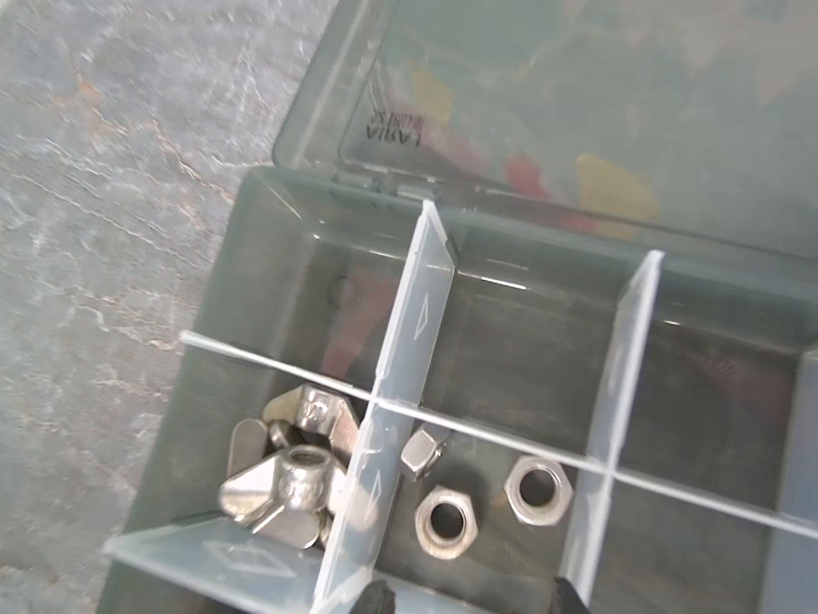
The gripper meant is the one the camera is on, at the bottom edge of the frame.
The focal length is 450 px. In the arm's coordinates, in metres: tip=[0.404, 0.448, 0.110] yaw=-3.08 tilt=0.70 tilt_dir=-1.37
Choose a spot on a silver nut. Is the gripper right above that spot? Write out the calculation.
Silver nut: pixel (443, 515)
Where the gripper would land: (490, 542)
Offset right in the image ≈ -0.018 m
Offset up in the image ≈ 0.010 m
Image right, in the arm's axes = (cos(yaw), sin(yaw)) = (cos(-3.08), sin(-3.08)) = (-0.998, -0.062)
Image up, in the arm's axes = (-sin(yaw), cos(yaw)) = (0.062, -0.998)
Move = offset right × image right + offset up × image up = -0.018 × (-0.998, -0.062) + 0.010 × (0.062, -0.998) = (0.019, -0.009) m
New position = tip + move = (0.404, 0.448) + (0.019, -0.009) = (0.423, 0.439) m
Length of the move = √(0.019² + (-0.009)²) = 0.021 m
Lined up (within 0.02 m)? 0.021 ≥ 0.02, so no
